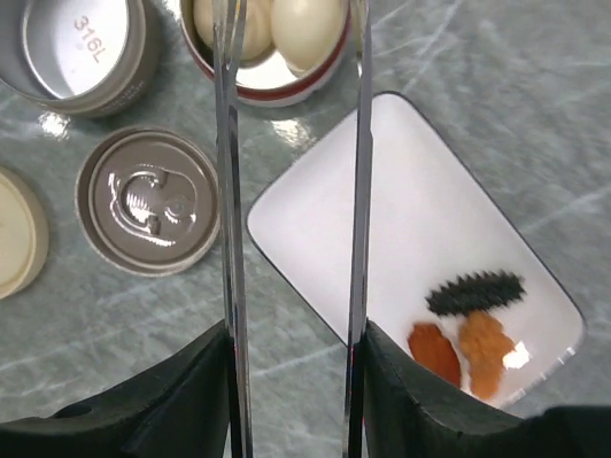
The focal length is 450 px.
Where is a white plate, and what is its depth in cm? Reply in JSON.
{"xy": [396, 195], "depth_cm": 34.9}
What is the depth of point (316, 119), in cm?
35.3
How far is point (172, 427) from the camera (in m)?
0.08
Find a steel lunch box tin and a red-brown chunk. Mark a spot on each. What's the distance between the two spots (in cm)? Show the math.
Steel lunch box tin: pixel (270, 69), depth ≈ 33.7 cm
Red-brown chunk: pixel (433, 348), depth ≈ 35.7 cm
Gap in the image plane ≈ 24.7 cm
Depth gap = 35.7 - 33.7 = 2.0 cm
Straight-line distance = √(gap in the image plane² + depth gap²) = √(24.7² + 2.0²) = 24.8 cm
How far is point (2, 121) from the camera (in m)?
0.36
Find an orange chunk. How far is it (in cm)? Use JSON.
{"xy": [486, 350], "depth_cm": 33.3}
